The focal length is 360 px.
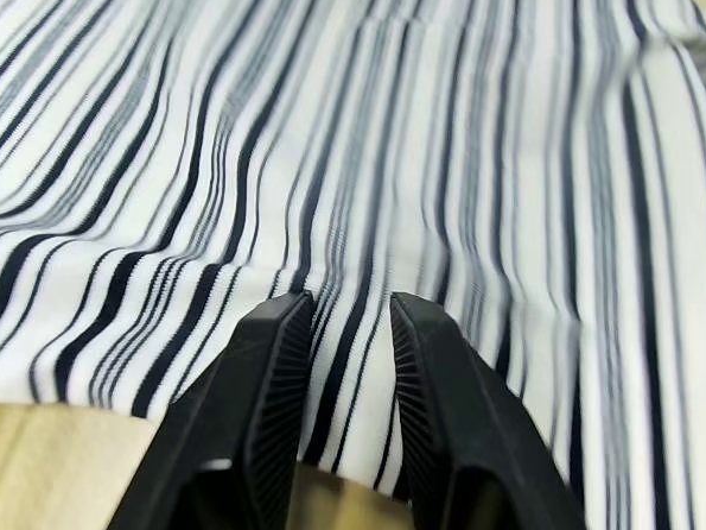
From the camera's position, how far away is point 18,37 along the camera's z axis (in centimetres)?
15.2

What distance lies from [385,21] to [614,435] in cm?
18.2

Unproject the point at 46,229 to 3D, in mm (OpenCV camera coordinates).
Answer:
(-95, -11, 113)

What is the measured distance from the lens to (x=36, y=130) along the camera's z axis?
136 mm

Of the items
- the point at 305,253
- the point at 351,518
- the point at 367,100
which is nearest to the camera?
the point at 351,518

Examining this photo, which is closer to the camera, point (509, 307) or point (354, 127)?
point (509, 307)

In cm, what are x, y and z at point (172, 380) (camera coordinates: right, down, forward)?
(-4.6, 3.0, 9.1)

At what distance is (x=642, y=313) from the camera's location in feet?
0.374

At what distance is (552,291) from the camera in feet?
0.370

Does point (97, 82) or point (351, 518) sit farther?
point (97, 82)

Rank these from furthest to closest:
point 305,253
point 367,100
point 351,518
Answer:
point 367,100 → point 305,253 → point 351,518

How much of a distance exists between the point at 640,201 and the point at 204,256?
153mm

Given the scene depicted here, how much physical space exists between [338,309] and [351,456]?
3.9 centimetres

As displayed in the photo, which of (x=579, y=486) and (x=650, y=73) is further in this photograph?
(x=650, y=73)

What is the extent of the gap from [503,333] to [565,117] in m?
0.102

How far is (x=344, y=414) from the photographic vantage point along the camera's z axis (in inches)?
3.46

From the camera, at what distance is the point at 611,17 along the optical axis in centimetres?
17.2

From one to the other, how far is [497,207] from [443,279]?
4.3cm

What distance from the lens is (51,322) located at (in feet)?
0.315

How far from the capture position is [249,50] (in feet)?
0.523

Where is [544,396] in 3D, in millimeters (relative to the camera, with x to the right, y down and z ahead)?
(54, 37, 98)

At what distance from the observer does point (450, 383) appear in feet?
0.195
